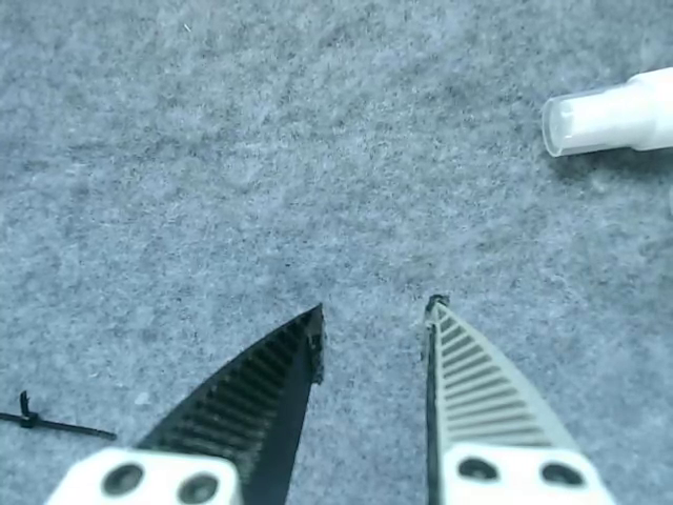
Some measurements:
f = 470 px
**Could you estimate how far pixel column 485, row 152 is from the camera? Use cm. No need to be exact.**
16 cm

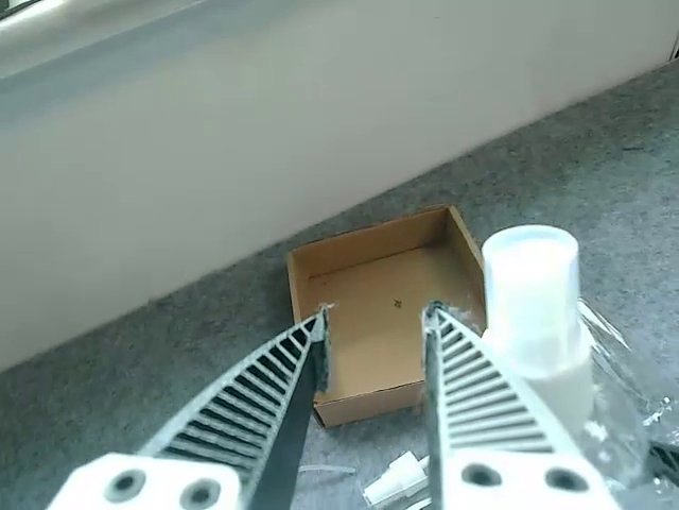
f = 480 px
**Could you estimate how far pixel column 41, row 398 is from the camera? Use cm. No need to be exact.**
44 cm

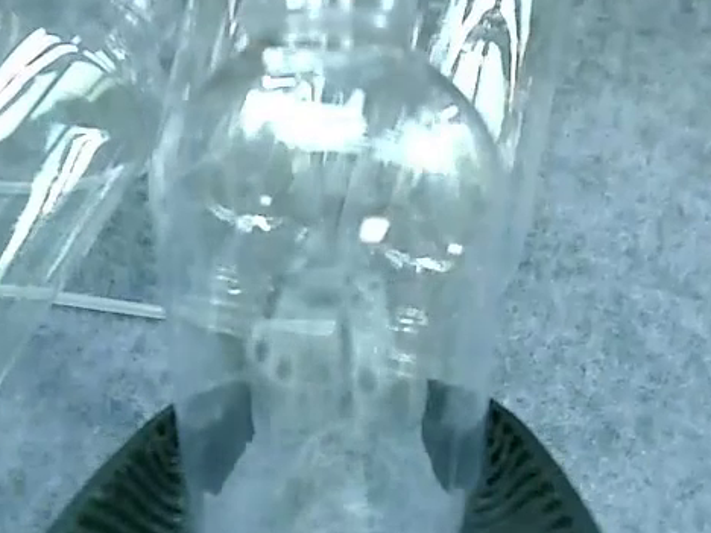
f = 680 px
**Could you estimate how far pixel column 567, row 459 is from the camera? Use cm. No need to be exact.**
17 cm

